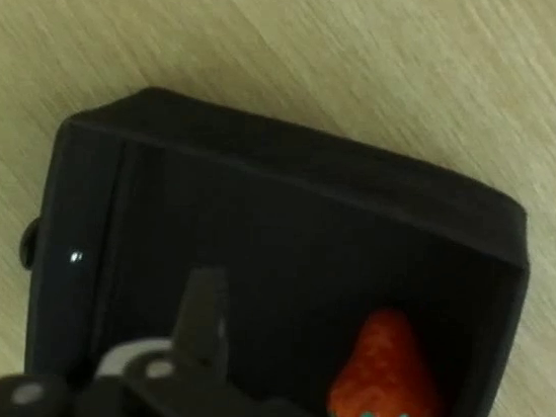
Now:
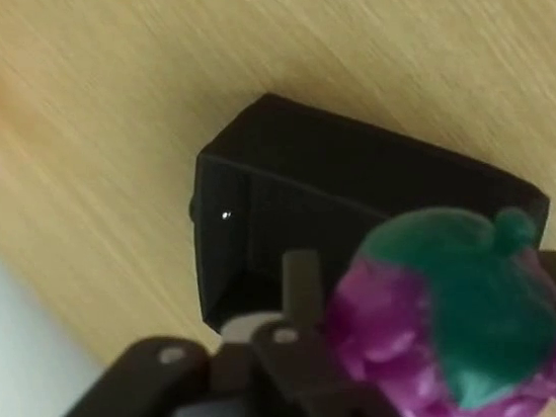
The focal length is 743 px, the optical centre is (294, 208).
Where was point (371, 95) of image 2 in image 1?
[297, 80]
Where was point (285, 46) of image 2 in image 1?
[183, 14]
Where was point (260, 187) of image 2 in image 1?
[123, 227]
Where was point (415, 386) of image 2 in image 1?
moved
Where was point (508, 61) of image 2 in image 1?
[486, 21]
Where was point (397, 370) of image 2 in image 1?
moved
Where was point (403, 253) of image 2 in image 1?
moved
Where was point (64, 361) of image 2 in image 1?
out of view
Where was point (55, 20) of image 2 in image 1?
out of view
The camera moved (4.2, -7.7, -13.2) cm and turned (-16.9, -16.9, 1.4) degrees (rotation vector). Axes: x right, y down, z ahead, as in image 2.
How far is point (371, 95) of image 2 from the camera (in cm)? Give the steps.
Same point in image 1: (297, 80)
Lens distortion: small
With the camera's turn undone = (297, 80) rotated by (16.9, 16.9, -1.4) degrees = (531, -183)
Disparity in y = -183 - 95 = -278 px
Pixels from centre = -183 - 208 = -391 px
Depth = (focal length · move down - pixels from centre · move ahead) / disparity = (743 · (-7.7) - (-391) · (-13.2)) / (-278) = (-5721.1 - 5161.2) / (-278) = -10882.3 / (-278) = 39.1 cm
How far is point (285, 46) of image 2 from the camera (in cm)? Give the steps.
Same point in image 1: (183, 14)
Lens distortion: small
With the camera's turn undone = (183, 14) rotated by (16.9, 16.9, -1.4) degrees = (397, -248)
Disparity in y = -248 - 46 = -294 px
Pixels from centre = -248 - 208 = -456 px
Depth = (focal length · move down - pixels from centre · move ahead) / disparity = (743 · (-7.7) - (-456) · (-13.2)) / (-294) = (-5721.1 - 6019.2) / (-294) = -11740.3 / (-294) = 39.9 cm
